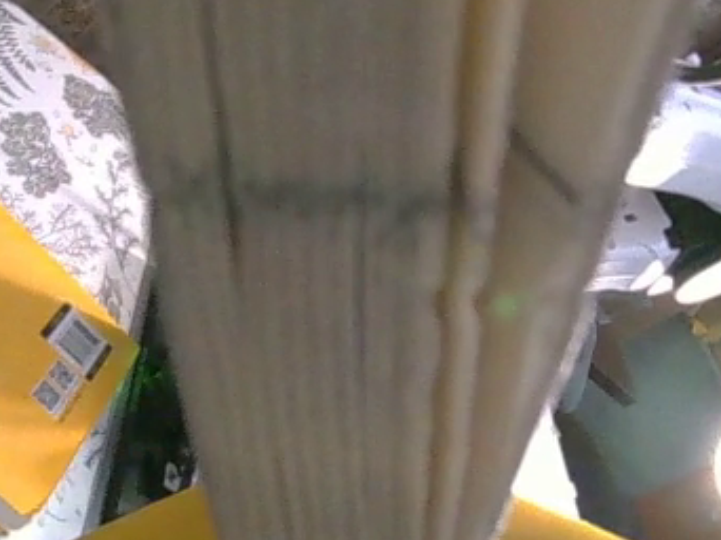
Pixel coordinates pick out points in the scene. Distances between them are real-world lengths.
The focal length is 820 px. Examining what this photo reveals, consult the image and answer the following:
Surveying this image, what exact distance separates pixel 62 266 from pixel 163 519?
16.88 inches

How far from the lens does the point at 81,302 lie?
1.558 ft

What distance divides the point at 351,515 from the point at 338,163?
2.4 centimetres

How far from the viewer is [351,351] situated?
5.2cm

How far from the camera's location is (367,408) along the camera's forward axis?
0.175 feet

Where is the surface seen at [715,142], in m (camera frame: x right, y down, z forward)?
(0.165, -0.060, 0.384)

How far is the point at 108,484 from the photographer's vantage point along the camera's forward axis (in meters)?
0.45

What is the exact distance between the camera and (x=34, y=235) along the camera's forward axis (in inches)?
19.35

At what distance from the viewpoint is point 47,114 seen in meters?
0.56

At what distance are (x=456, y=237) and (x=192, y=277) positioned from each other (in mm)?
17

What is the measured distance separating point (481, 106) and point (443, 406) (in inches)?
0.76

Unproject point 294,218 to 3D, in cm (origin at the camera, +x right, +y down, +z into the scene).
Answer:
(-0.4, -0.3, 5.0)

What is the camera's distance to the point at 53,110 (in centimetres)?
56.4

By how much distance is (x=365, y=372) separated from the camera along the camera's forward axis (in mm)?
53

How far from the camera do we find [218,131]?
0.158 ft

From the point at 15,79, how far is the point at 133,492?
0.29 meters

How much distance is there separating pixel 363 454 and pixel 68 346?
0.43 m

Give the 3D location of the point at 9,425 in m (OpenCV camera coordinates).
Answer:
(-0.169, 0.074, 0.395)
